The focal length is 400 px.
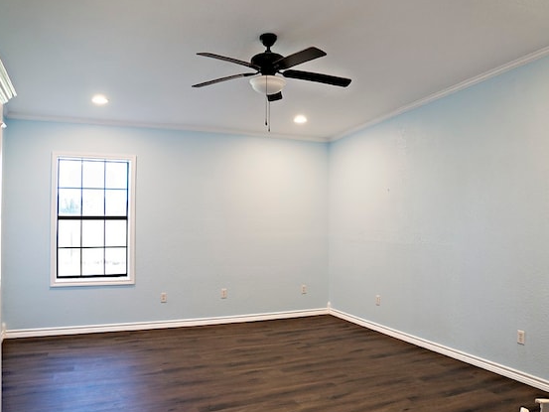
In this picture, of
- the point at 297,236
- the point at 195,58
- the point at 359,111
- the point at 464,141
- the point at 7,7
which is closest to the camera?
the point at 7,7

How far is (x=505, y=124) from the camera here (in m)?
3.60

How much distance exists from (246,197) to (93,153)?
209 cm

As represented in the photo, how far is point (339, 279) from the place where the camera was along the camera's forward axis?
5939 millimetres

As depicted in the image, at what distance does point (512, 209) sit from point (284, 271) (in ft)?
10.5

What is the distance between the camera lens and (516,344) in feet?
11.3

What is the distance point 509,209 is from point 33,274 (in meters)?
5.15

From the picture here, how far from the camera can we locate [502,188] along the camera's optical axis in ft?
11.8

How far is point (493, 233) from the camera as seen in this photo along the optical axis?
3663 millimetres

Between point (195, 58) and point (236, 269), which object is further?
point (236, 269)

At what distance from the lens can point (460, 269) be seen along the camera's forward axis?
3.99 m

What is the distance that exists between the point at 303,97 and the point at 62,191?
3232 millimetres

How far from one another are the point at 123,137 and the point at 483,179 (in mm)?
4208

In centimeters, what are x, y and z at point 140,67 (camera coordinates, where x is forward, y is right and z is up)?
(340, -115, 119)

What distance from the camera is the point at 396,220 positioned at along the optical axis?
4860mm

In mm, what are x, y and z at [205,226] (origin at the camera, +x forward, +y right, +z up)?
(5485, -962, -288)

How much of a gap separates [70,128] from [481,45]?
14.8 feet

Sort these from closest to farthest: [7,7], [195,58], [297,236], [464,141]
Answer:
[7,7]
[195,58]
[464,141]
[297,236]

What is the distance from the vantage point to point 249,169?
5756 millimetres

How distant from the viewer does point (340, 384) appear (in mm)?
3348

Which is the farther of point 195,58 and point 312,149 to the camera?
point 312,149

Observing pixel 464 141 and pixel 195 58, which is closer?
pixel 195 58

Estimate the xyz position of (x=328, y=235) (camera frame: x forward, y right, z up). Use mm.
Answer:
(6185, 824, -460)
